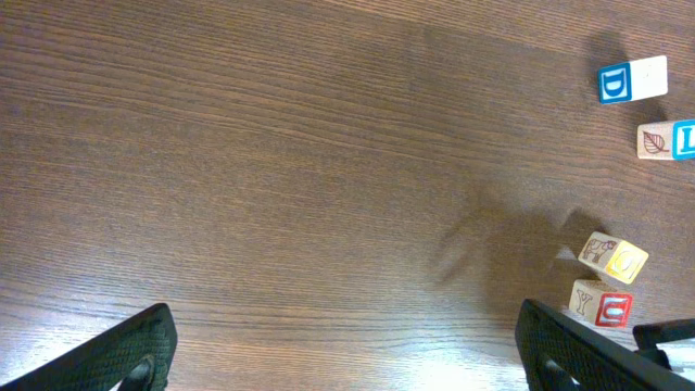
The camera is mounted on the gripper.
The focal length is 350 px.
Is the robot hand farther left than the butterfly block near column 611, row 255? -> yes
The butterfly block near column 611, row 255 doesn't move. Which direction in the frame, up or down, does the pale block near column 633, row 80 have to travel to reach it? -> down
Would 6 in of travel straight ahead put the fingertips further forward than the pale block near column 633, row 80? -> no
Gripper fixed: must the pale block near column 633, row 80 move left to align with it? -> yes
